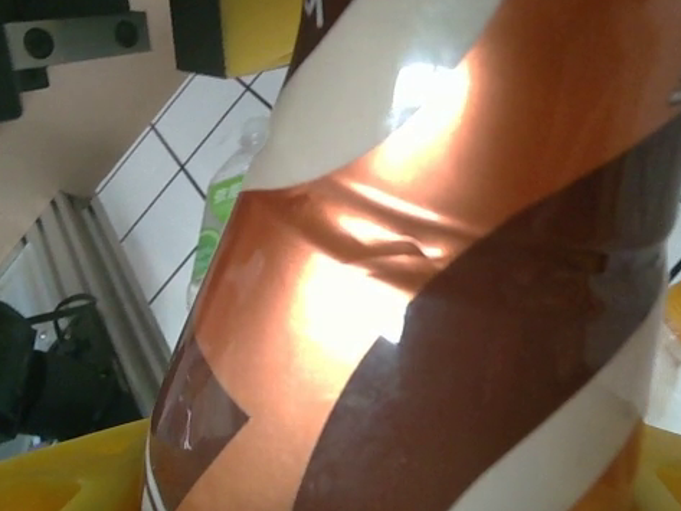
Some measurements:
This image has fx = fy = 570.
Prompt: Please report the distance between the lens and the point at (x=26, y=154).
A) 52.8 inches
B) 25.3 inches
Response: B) 25.3 inches

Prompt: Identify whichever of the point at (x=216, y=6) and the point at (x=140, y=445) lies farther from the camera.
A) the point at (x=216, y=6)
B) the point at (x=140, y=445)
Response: A) the point at (x=216, y=6)

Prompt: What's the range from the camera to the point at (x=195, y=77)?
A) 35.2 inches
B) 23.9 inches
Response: B) 23.9 inches

